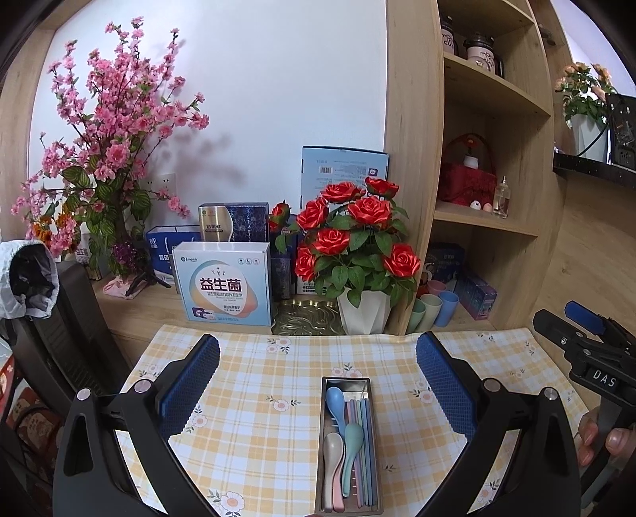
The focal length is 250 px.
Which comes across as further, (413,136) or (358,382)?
(413,136)

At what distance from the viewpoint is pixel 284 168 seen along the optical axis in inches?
30.79

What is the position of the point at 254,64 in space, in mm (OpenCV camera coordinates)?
(-214, -686, 612)

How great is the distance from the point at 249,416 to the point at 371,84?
99.4cm

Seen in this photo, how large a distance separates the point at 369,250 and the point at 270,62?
0.722 metres

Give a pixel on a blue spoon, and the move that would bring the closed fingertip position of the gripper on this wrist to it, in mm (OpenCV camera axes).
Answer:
(336,402), offset (39, 231, 288)

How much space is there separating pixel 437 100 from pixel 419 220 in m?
0.271

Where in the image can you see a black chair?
[68, 318]

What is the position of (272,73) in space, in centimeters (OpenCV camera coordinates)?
(-14.9, -64.6, 63.3)

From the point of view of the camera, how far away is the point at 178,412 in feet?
0.210

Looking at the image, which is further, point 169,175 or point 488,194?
point 169,175

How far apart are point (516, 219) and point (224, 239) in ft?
3.015

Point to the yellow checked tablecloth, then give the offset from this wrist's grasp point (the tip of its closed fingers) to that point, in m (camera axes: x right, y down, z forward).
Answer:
(254, 406), offset (-0.120, 0.242, 0.281)

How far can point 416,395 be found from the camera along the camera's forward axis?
1.445 ft

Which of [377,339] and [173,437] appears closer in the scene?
[173,437]

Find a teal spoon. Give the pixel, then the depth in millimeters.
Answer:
(353, 438), 339 millimeters

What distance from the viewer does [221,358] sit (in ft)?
1.706

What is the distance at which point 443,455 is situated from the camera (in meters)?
0.297

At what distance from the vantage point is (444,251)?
0.809 metres

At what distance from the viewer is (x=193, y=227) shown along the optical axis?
79.5cm

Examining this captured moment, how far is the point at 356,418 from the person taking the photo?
0.391m

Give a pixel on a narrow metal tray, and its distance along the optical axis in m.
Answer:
(324, 438), 0.339 m
